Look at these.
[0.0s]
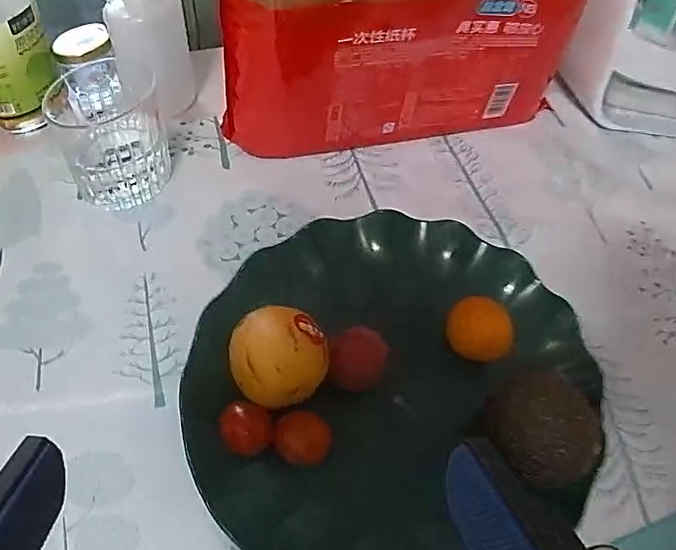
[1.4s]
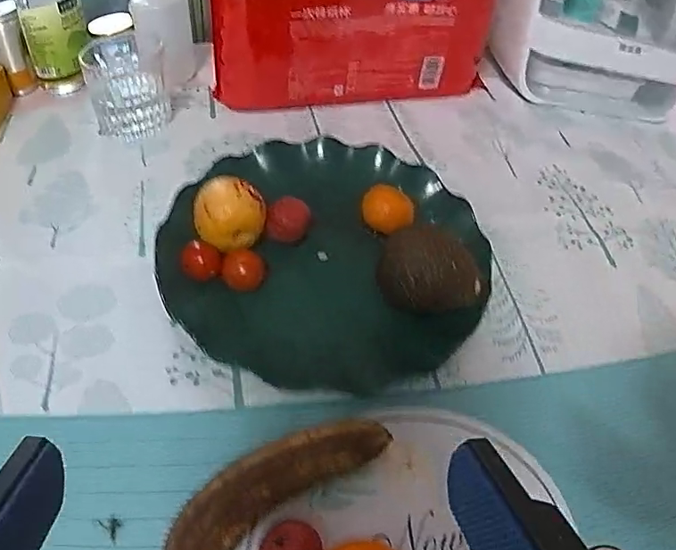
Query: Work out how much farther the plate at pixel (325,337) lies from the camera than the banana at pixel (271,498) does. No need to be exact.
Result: 9 cm
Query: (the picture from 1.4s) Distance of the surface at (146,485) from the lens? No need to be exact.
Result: 29 cm
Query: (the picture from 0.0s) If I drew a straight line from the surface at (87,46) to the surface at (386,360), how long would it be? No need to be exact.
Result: 35 cm
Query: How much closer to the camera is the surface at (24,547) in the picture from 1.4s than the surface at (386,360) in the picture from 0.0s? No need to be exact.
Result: 21 cm
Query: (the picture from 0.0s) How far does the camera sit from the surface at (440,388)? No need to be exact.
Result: 31 cm
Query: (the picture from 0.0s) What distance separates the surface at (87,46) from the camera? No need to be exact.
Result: 40 cm
